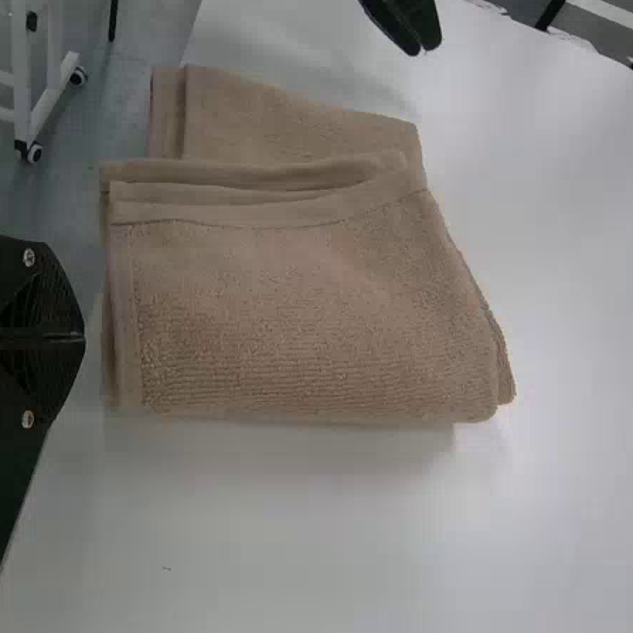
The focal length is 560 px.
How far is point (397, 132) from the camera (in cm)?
37.2
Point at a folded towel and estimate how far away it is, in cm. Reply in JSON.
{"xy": [292, 312], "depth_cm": 24.0}
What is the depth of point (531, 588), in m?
0.237
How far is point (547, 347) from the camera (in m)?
0.342
